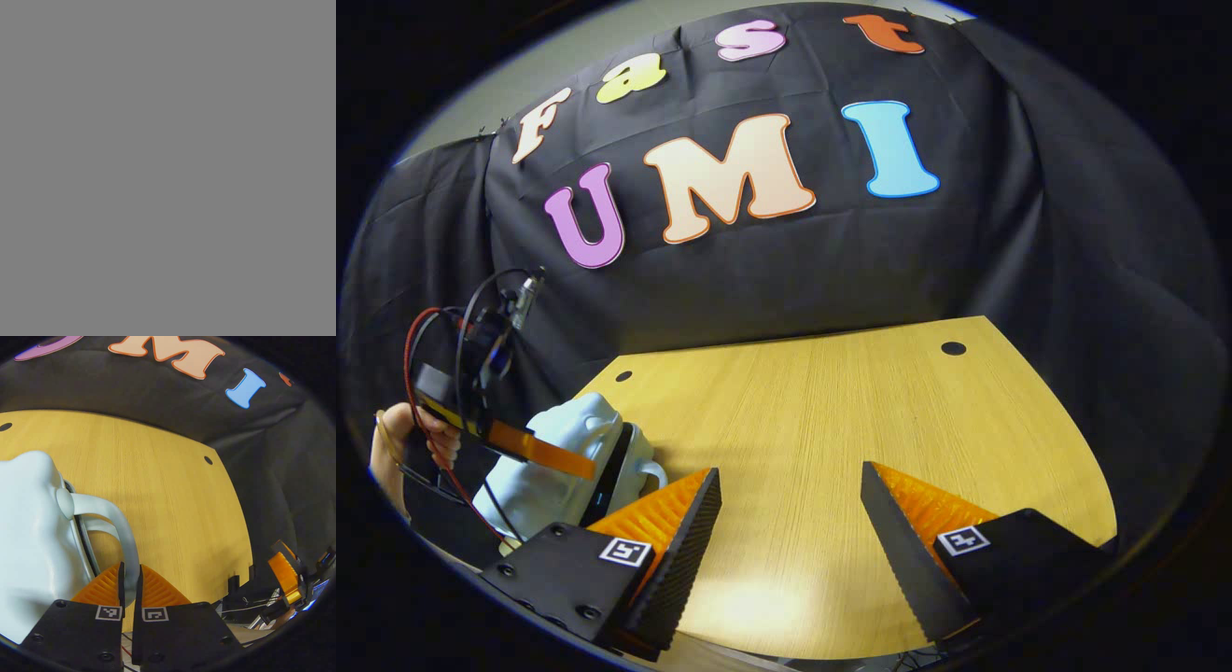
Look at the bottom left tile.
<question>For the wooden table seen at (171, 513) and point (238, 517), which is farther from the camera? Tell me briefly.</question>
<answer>Point (238, 517) is the more distant one.</answer>
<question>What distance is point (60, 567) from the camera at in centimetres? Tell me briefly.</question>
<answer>Its depth is about 9.6 centimetres.</answer>
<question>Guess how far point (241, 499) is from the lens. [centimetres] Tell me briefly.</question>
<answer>The camera is 69.9 centimetres from point (241, 499).</answer>
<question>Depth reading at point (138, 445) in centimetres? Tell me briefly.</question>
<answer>42.6 centimetres from the camera.</answer>
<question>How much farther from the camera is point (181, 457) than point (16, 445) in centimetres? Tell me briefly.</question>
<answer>Estimated 32.2 centimetres.</answer>
